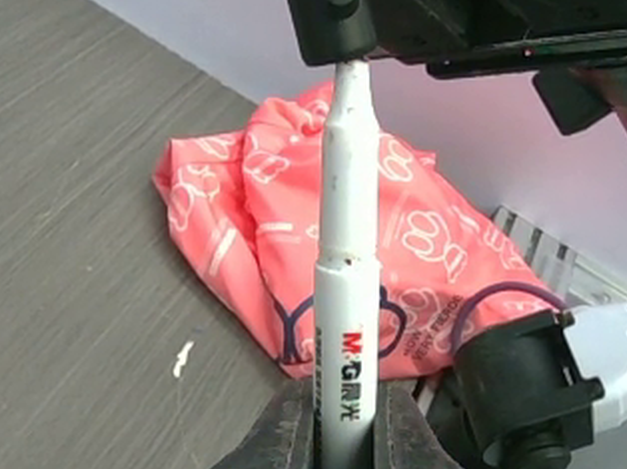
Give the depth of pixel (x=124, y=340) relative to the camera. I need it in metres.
It's about 0.518 m away.
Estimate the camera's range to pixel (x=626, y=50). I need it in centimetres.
16.0 cm.
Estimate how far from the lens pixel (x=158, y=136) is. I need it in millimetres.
Maybe 662 mm.
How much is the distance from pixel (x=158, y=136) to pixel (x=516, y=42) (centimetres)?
It's about 53.1 cm.
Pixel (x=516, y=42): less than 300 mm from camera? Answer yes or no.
yes
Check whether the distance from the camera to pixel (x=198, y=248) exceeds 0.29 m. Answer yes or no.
yes
